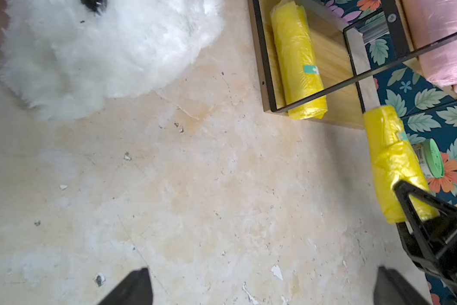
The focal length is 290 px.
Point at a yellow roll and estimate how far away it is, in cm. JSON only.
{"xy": [393, 158], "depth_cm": 34.3}
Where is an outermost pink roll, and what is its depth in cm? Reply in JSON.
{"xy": [439, 4], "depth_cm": 26.3}
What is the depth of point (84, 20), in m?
0.157
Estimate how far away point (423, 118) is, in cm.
72.3
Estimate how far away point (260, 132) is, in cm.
35.2
